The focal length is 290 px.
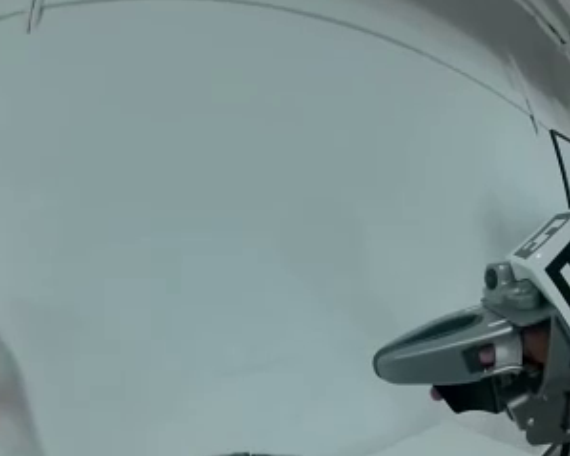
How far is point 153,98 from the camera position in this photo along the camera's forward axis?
2.182 ft

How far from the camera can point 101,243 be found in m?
0.54

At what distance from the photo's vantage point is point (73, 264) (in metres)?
0.50

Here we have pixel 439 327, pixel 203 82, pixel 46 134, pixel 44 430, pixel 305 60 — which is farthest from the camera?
pixel 305 60

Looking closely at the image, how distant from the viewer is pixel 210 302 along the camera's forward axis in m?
0.59

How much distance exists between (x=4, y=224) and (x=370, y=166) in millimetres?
943

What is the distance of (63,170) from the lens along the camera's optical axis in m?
0.54

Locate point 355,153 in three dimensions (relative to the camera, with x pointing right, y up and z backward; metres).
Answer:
(0.203, 0.218, -0.859)

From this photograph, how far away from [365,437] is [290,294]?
471 millimetres

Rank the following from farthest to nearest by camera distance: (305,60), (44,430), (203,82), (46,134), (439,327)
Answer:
(305,60)
(203,82)
(46,134)
(44,430)
(439,327)

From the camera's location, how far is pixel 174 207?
61.8 centimetres

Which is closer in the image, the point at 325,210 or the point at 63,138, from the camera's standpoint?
the point at 63,138

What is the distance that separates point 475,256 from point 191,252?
0.99 meters

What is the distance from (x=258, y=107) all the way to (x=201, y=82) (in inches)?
6.24

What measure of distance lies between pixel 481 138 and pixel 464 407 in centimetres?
135.2

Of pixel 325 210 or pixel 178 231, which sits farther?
pixel 325 210

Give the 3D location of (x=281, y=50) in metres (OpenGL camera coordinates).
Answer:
(0.000, 0.537, -0.856)

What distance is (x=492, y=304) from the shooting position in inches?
8.13

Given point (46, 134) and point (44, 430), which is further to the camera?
point (46, 134)

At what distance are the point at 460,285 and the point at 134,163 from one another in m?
1.05

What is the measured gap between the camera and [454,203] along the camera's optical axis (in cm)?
100.6

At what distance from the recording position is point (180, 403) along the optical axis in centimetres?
50.8

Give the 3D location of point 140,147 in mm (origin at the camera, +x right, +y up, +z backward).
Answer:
(-320, 196, -622)
